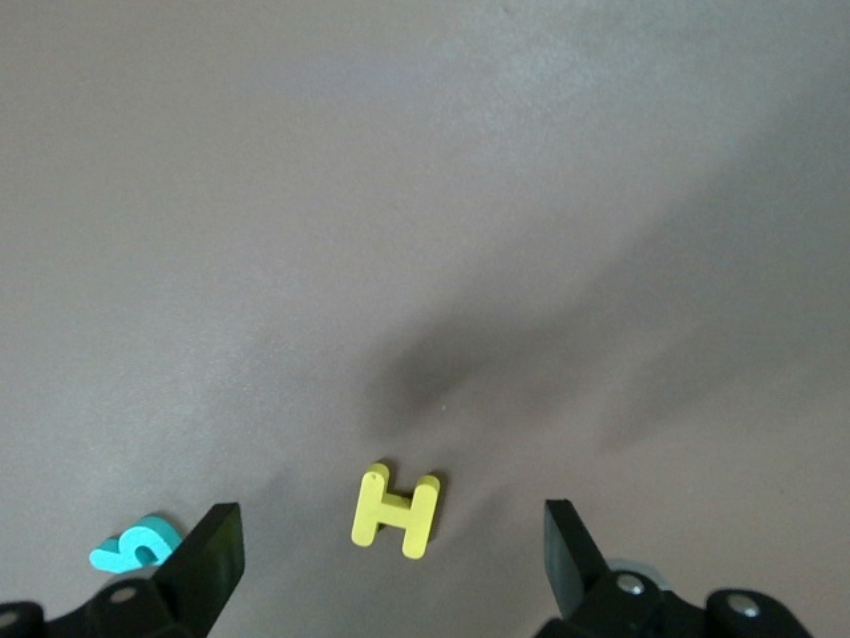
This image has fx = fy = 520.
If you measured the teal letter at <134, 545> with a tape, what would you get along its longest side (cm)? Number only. 3.4
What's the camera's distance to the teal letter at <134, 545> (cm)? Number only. 20.7
